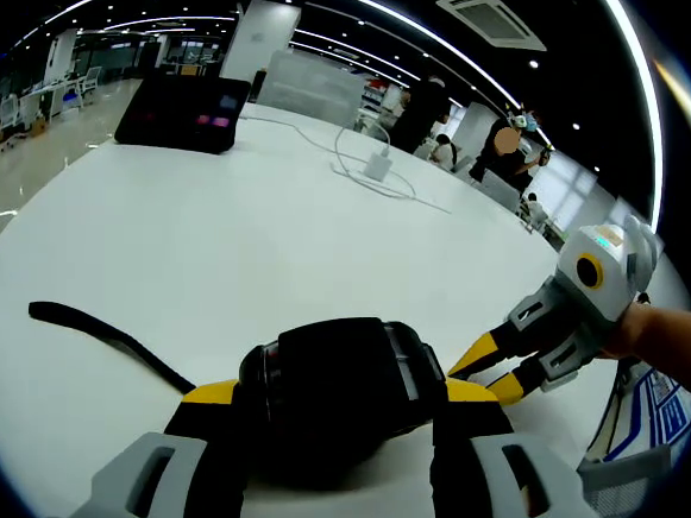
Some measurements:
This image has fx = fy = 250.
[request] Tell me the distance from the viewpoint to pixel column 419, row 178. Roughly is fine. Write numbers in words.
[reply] seventy-two centimetres
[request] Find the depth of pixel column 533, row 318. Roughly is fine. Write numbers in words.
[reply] sixteen centimetres
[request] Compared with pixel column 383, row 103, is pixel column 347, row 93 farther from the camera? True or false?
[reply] false
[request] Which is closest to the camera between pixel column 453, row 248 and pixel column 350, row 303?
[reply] pixel column 350, row 303
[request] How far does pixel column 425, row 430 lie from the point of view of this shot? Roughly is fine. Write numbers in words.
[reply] fourteen centimetres
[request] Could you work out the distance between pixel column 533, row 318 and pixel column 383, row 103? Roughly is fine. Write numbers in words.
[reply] six hundred eighty-nine centimetres
